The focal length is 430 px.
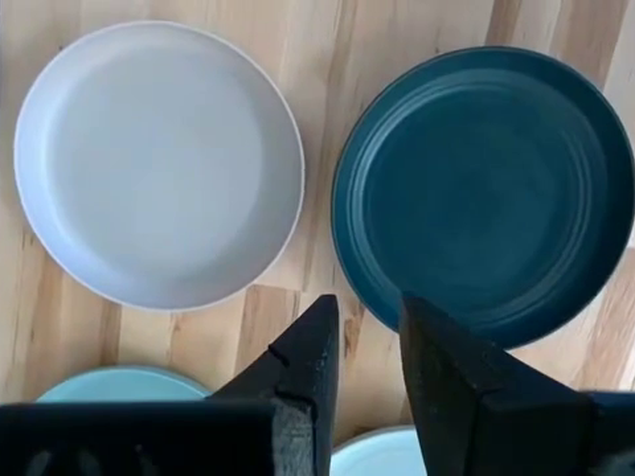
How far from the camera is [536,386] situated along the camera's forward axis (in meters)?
0.061

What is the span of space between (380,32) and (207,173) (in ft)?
0.491

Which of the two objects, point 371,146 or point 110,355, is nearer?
point 371,146

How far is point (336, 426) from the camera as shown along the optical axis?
33.5 cm

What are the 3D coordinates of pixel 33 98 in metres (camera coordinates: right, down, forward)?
(-0.180, -0.089, 0.276)

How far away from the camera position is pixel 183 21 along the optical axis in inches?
11.11

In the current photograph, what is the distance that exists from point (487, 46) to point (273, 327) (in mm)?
236

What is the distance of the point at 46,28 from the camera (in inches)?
11.13

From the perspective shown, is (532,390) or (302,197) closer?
(532,390)

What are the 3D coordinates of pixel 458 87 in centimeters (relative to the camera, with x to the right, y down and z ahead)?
(9.0, -9.6, 27.2)

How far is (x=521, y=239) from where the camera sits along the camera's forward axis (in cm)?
29.9

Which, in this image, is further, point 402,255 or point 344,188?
point 402,255

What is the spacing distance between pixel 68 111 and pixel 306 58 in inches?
6.39

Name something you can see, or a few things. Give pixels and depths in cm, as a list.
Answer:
- off-white plate (156,167): 29.7 cm
- charcoal plate (488,192): 29.4 cm

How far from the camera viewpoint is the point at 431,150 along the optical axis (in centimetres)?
28.7

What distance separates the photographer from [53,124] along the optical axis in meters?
0.289

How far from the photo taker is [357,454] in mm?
323

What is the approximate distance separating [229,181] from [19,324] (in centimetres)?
19.1
